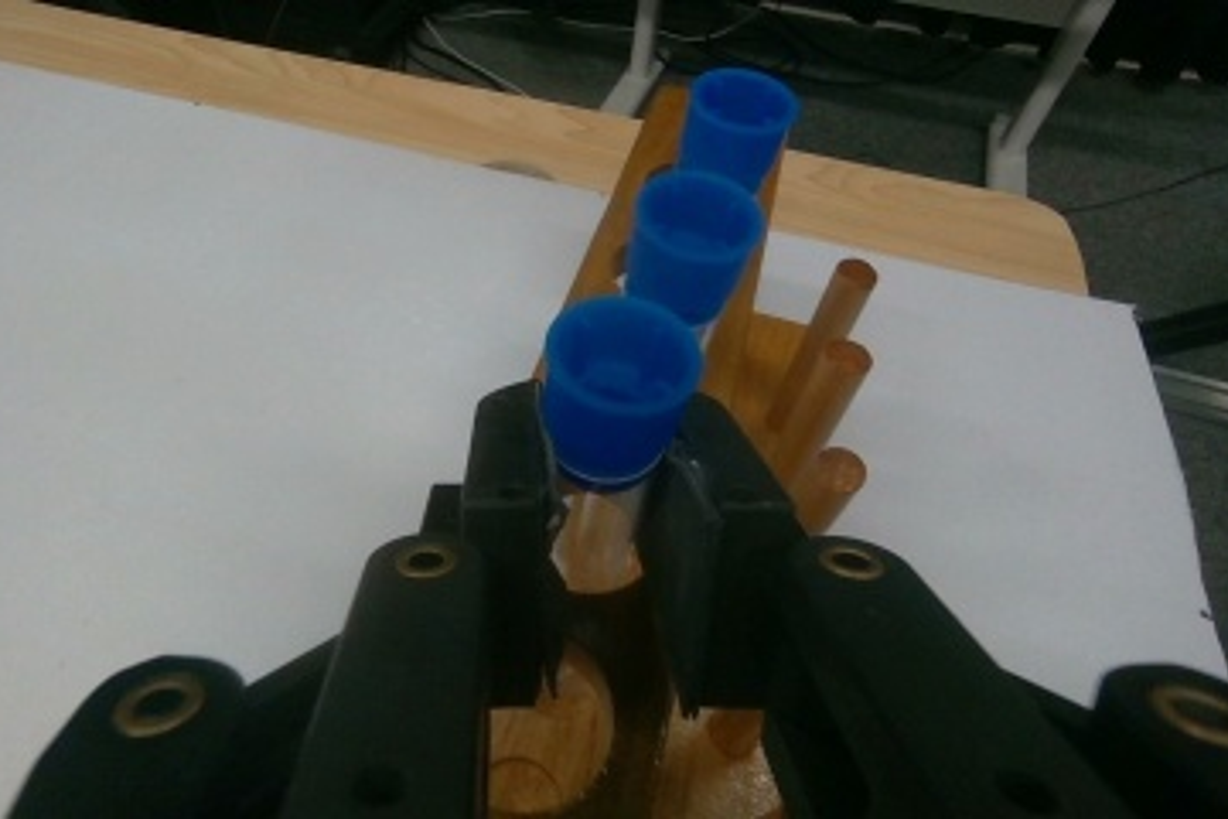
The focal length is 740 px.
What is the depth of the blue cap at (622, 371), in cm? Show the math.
Actual size ≈ 1.9 cm
Endpoints: (622, 298), (622, 486)
Size in the image = 486 - 298 = 188 px
Distance from the camera = focal length · actual size / size in the image = 740 · 1.9 / 188 = 7.5 cm
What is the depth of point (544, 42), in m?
1.756
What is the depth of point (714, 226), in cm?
8.2
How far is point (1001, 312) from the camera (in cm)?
26.6
